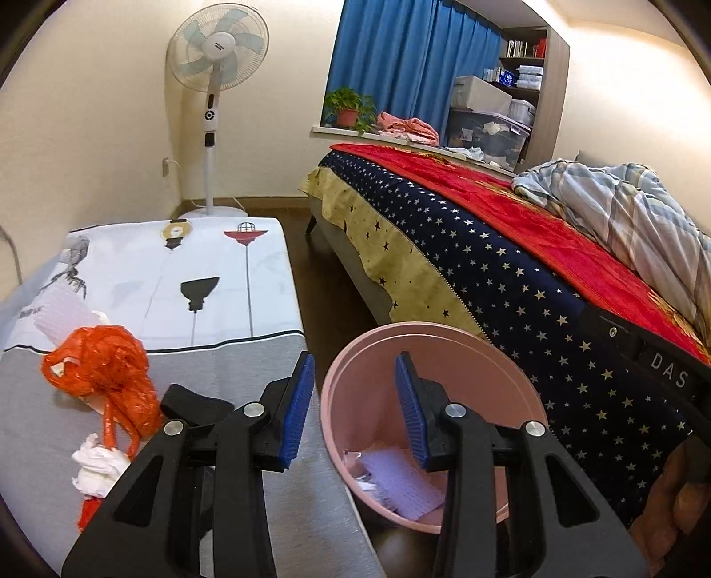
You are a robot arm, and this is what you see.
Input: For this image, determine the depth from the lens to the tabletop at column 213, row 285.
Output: Around 12.5 inches
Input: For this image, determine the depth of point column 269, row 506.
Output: Around 5.3 inches
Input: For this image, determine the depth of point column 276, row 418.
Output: Around 3.0 inches
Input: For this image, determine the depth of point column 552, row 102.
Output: Around 61.0 inches
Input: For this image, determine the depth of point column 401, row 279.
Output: Around 18.9 inches
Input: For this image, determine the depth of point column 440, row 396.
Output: Around 3.4 inches
